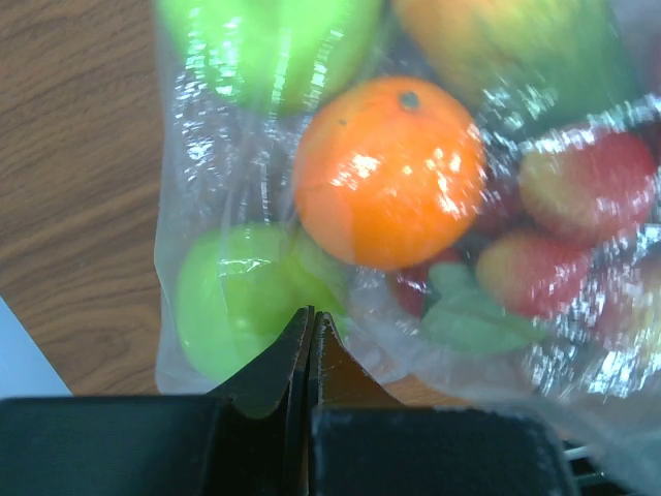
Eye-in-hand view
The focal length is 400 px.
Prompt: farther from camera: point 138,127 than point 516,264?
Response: yep

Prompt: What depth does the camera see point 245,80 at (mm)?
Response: 164 millimetres

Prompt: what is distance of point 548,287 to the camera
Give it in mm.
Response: 164 millimetres

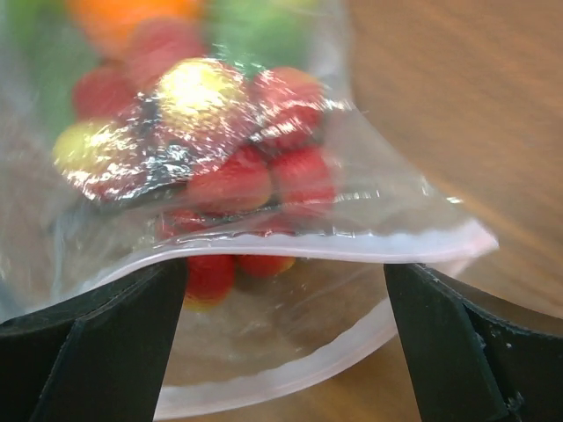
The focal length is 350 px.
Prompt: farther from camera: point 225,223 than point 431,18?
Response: nope

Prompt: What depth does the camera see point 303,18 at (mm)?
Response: 212 millimetres

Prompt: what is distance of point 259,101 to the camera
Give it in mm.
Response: 160 millimetres

